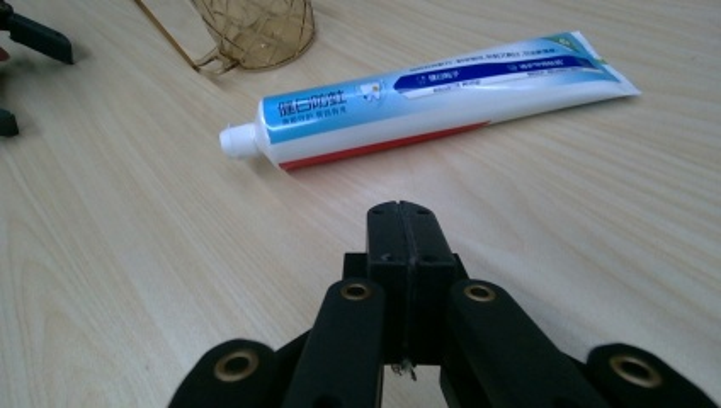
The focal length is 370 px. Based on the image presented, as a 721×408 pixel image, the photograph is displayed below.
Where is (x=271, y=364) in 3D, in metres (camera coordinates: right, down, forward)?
(-0.013, 0.024, 0.056)

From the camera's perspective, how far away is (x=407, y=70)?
18.7cm

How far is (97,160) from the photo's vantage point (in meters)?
0.237

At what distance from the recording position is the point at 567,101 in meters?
0.183

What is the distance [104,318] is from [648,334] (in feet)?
0.745

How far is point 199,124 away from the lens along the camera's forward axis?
238mm

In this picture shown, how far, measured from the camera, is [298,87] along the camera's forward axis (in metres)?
0.240

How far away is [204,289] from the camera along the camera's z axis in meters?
0.172

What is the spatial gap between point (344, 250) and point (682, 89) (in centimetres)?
18.9

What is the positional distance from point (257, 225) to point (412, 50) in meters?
0.151

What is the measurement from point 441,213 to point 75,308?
18.3cm

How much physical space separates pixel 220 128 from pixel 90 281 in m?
0.110

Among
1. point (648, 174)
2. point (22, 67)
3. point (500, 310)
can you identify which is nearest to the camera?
point (500, 310)

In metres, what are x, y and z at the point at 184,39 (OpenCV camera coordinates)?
(-0.143, -0.134, 0.300)

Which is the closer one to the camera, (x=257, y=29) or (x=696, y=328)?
(x=696, y=328)

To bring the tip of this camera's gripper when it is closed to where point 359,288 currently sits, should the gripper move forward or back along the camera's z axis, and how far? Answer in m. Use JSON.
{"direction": "back", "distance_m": 0.039}

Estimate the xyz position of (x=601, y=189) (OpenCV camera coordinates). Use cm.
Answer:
(10.8, -0.6, 16.4)

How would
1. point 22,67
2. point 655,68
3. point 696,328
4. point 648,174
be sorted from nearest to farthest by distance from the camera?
1. point 696,328
2. point 648,174
3. point 655,68
4. point 22,67

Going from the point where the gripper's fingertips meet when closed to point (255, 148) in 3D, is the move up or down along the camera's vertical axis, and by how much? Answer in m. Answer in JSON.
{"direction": "up", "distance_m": 0.034}

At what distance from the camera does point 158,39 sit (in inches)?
12.15

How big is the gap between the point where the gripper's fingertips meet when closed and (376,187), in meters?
0.075

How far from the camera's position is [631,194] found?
0.525ft

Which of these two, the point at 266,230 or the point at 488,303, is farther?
the point at 266,230

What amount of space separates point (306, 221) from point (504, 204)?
0.306 feet

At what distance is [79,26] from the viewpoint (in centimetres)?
35.2

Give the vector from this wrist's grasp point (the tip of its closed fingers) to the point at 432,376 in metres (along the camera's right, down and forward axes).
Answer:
(0.017, 0.054, 0.017)

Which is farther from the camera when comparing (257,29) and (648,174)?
(257,29)
